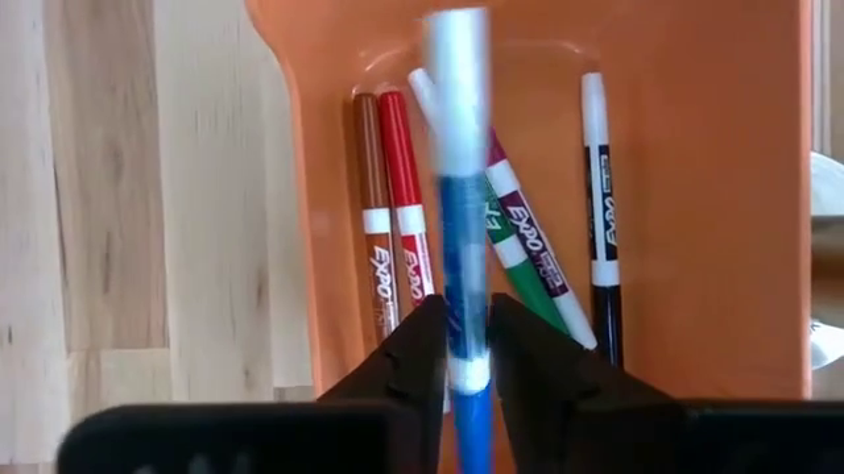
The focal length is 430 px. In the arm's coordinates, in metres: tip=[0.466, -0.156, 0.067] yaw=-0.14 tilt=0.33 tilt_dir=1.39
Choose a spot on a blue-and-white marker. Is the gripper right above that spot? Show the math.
Blue-and-white marker: pixel (459, 198)
Where the gripper would land: (472, 310)
Error right in the picture ~ -0.005 m
Error up in the picture ~ 0.028 m
Picture right, in the arm's axes = (cos(yaw), sin(yaw)) = (cos(-0.14), sin(-0.14)) = (0.990, -0.140)
Picture up, in the arm's axes = (-sin(yaw), cos(yaw)) = (0.140, 0.990)
Move = error right * picture right + error up * picture up = -0.005 * (0.990, -0.140) + 0.028 * (0.140, 0.990) = (-0.001, 0.028) m
New position = tip + move = (0.466, -0.156) + (-0.001, 0.028) = (0.465, -0.128) m
Distance to move = sqrt((-0.001)**2 + 0.028**2) = 0.028 m
Lined up (within 0.02 m)? 0.028 >= 0.02, so no
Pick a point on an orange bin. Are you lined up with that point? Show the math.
Orange bin: pixel (712, 198)
Where the gripper would land: (472, 310)
Error right in the picture ~ 0.084 m
Error up in the picture ~ 0.031 m
Picture right, in the arm's axes = (cos(yaw), sin(yaw)) = (cos(-0.14), sin(-0.14)) = (0.990, -0.140)
Picture up, in the arm's axes = (-sin(yaw), cos(yaw)) = (0.140, 0.990)
Move = error right * picture right + error up * picture up = 0.084 * (0.990, -0.140) + 0.031 * (0.140, 0.990) = (0.087, 0.019) m
New position = tip + move = (0.466, -0.156) + (0.087, 0.019) = (0.553, -0.137) m
Distance to move = sqrt(0.087**2 + 0.019**2) = 0.089 m
Lined up (within 0.02 m)? 0.089 >= 0.02, so no
